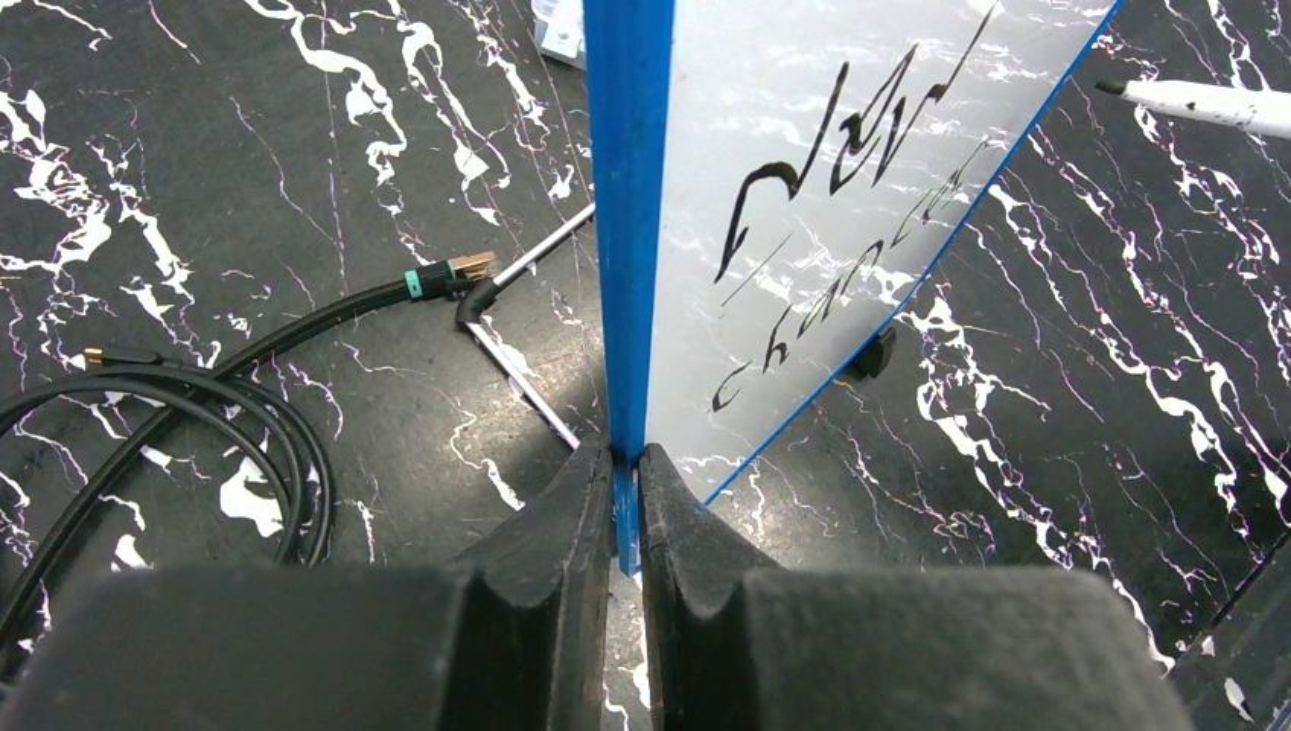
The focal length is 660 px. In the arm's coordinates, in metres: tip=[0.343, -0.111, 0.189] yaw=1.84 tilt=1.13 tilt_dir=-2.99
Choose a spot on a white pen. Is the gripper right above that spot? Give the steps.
White pen: at (1249, 110)
Where the gripper would land: (623, 450)
Offset right in the picture ≈ 0.156 m
Offset up in the picture ≈ 0.088 m
Picture right, in the arm's axes = (cos(yaw), sin(yaw)) = (cos(1.84), sin(1.84)) = (-0.266, 0.964)
Picture up, in the arm's axes = (-sin(yaw), cos(yaw)) = (-0.964, -0.266)
Move = offset right × picture right + offset up × picture up = 0.156 × (-0.266, 0.964) + 0.088 × (-0.964, -0.266) = (-0.126, 0.127) m
New position = tip + move = (0.343, -0.111) + (-0.126, 0.127) = (0.217, 0.016) m
Distance to move = √((-0.126)² + 0.127²) = 0.179 m
Lined up (within 0.02 m)? 0.179 ≥ 0.02, so no
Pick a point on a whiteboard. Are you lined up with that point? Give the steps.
Whiteboard: at (853, 107)
Where the gripper would land: (623, 450)
Offset right in the picture ≈ 0.018 m
Offset up in the picture ≈ 0.044 m
Picture right, in the arm's axes = (cos(yaw), sin(yaw)) = (cos(1.84), sin(1.84)) = (-0.266, 0.964)
Picture up, in the arm's axes = (-sin(yaw), cos(yaw)) = (-0.964, -0.266)
Move = offset right × picture right + offset up × picture up = 0.018 × (-0.266, 0.964) + 0.044 × (-0.964, -0.266) = (-0.047, 0.006) m
New position = tip + move = (0.343, -0.111) + (-0.047, 0.006) = (0.296, -0.105) m
Distance to move = √((-0.047)² + 0.006²) = 0.047 m
Lined up (within 0.02 m)? 0.047 ≥ 0.02, so no
